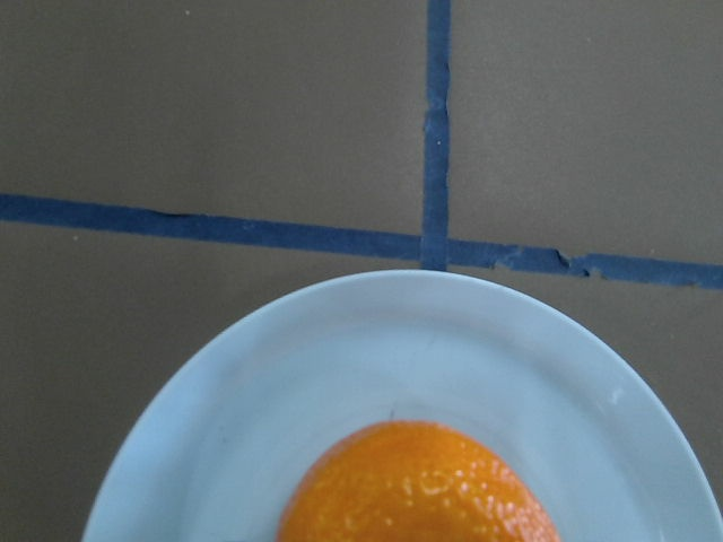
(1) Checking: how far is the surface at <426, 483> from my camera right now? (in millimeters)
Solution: 148 mm
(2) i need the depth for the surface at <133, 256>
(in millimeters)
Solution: 181 mm
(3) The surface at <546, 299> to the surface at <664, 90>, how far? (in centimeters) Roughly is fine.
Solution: 11 cm
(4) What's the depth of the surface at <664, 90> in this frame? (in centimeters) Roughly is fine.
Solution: 22 cm
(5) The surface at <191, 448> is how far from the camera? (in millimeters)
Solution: 159 mm
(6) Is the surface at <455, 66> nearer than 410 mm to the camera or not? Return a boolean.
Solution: true
